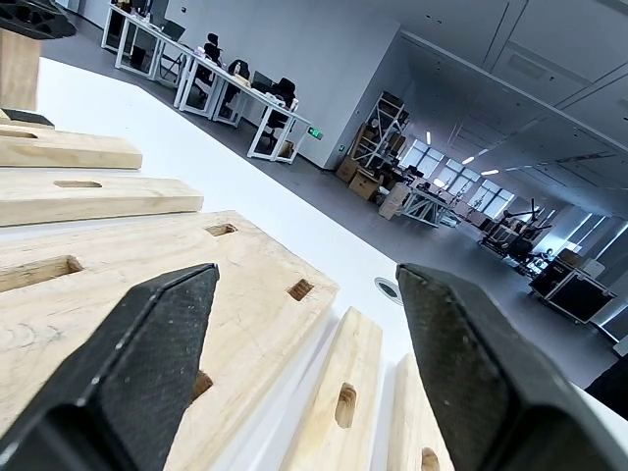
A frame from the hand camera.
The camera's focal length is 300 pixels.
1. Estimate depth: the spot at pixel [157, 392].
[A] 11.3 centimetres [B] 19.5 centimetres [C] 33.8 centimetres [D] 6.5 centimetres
D
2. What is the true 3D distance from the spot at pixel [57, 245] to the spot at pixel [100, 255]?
1.9 centimetres
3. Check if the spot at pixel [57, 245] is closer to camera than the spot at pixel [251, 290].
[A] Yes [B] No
A
